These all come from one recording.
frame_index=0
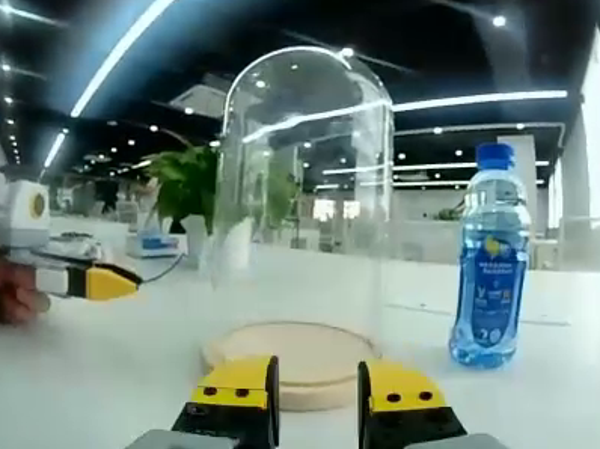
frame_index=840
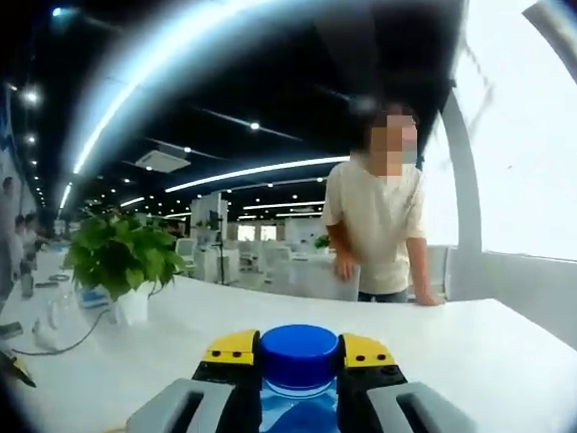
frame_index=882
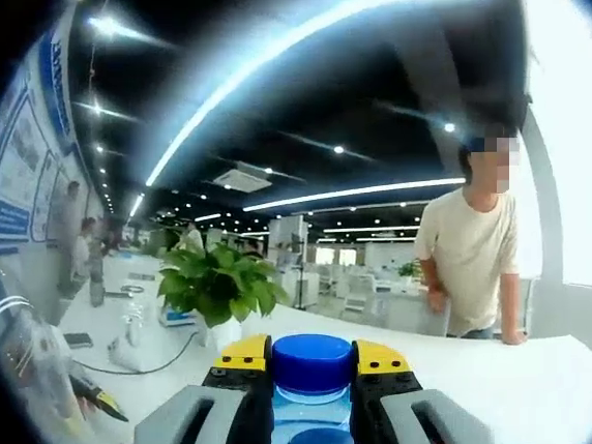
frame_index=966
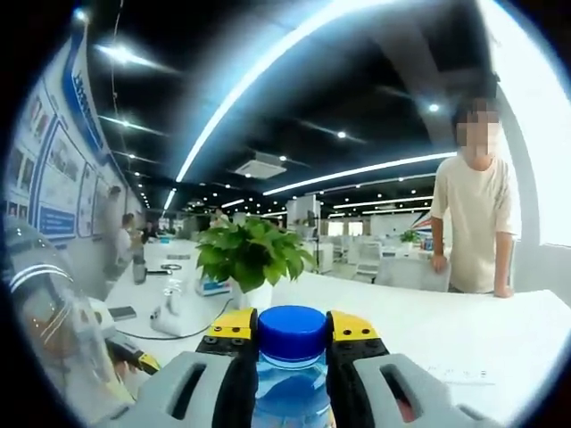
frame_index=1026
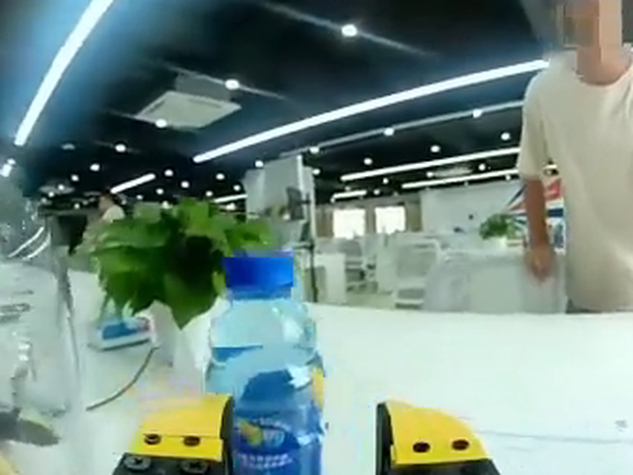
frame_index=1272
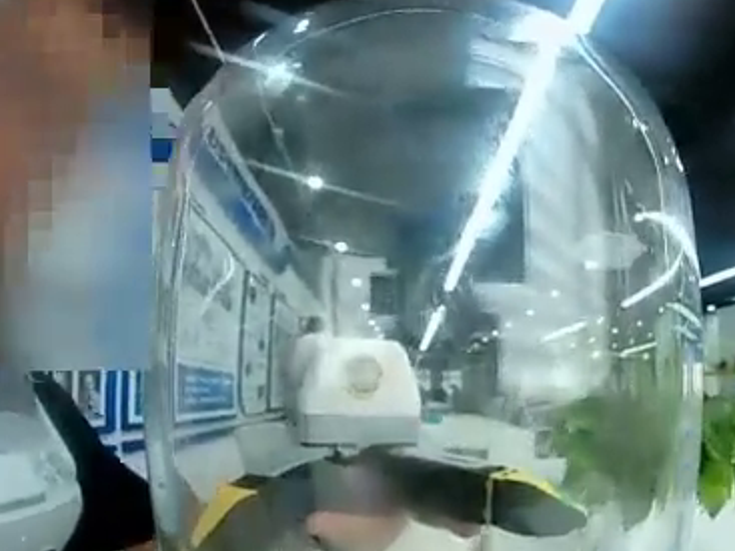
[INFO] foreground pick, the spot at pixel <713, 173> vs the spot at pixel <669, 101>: the spot at pixel <669, 101>
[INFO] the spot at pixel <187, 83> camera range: 218 cm
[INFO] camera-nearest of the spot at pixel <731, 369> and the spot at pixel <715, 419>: the spot at pixel <715, 419>
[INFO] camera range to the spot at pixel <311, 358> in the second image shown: 7 cm
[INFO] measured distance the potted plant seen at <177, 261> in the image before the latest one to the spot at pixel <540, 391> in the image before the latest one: 58 cm
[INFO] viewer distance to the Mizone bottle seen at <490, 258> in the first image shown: 24 cm
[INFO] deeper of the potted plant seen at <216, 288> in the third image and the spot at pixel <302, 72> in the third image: the spot at pixel <302, 72> in the third image
